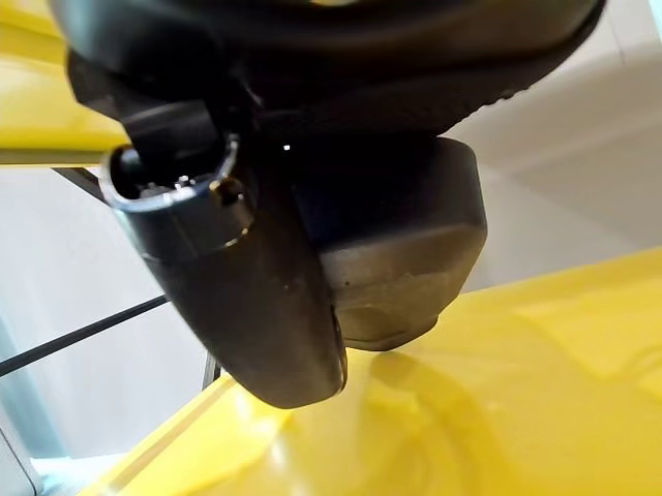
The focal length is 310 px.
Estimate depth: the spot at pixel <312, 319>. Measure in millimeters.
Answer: 72
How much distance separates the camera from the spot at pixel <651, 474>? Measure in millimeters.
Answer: 103
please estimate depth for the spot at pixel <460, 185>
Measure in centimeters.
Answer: 7.6
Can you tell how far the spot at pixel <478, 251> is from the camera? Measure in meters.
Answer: 0.083
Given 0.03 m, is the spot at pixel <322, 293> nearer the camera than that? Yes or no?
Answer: no
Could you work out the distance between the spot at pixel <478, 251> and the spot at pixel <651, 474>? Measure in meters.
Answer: 0.105
